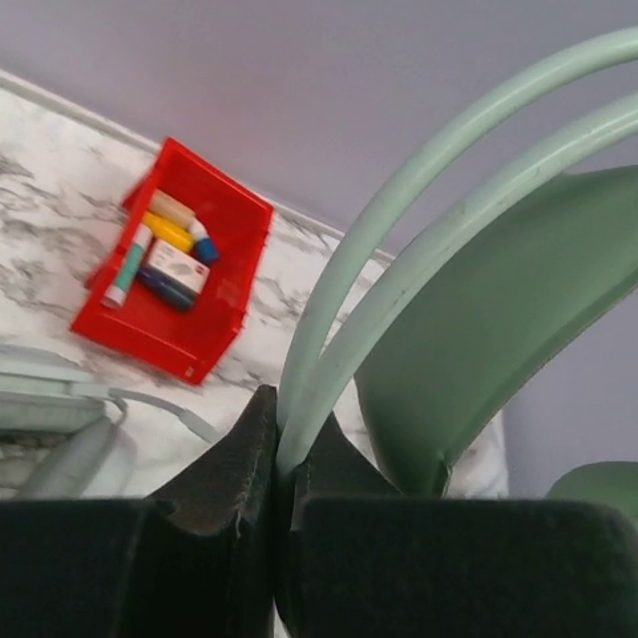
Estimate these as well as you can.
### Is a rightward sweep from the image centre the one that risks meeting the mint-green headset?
Yes

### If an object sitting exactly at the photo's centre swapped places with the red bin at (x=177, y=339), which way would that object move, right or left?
Left

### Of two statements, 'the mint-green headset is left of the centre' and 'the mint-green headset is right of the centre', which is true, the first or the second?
The second

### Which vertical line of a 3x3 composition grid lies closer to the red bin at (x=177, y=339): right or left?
Left

